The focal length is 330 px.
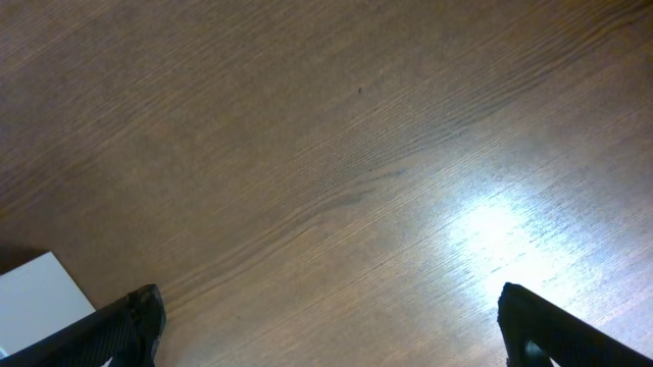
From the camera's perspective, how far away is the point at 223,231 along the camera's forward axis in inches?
13.17

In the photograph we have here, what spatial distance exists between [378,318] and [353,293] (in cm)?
4.1

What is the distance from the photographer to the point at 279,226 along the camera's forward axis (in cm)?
33.7

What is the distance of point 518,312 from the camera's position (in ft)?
0.28

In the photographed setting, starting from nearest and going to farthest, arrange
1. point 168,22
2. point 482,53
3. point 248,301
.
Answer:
point 168,22, point 482,53, point 248,301

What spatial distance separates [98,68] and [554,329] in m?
0.37

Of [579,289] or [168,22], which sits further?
[579,289]

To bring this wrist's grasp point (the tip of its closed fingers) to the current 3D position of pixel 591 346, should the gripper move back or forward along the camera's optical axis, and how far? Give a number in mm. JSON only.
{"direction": "back", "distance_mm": 31}

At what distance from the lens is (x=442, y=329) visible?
0.37 metres

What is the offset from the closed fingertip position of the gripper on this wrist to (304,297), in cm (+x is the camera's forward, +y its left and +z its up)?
(25.6, 2.0, -8.7)

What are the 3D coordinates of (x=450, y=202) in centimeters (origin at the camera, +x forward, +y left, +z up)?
(34.4, -13.2, -2.1)

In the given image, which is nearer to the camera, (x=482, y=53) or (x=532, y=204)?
(x=482, y=53)

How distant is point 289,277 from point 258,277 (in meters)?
0.03

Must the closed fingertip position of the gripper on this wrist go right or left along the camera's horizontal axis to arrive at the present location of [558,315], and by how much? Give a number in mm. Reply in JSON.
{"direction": "right", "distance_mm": 53}

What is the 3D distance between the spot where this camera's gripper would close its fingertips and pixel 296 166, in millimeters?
240

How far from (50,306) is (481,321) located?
43.4 cm

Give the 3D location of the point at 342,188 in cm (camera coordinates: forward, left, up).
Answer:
(33.4, -1.9, -0.6)

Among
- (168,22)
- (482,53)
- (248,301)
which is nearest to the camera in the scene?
(168,22)

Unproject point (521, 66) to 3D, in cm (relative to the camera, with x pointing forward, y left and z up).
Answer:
(32.5, -19.6, 11.4)

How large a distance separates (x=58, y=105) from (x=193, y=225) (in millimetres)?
166

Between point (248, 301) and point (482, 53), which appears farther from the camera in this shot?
point (248, 301)

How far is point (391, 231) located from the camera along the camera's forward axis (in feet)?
1.13

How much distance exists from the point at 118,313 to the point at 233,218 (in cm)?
26.1

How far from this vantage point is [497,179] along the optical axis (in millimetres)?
343

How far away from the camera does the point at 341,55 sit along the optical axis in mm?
314

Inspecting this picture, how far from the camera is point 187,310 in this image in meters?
0.35

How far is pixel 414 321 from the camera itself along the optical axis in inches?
14.31
